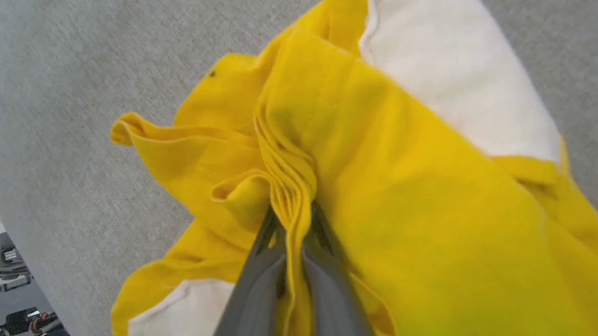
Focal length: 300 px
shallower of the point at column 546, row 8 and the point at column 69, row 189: The point at column 546, row 8
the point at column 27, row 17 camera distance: 15 centimetres
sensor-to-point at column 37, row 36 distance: 15 centimetres
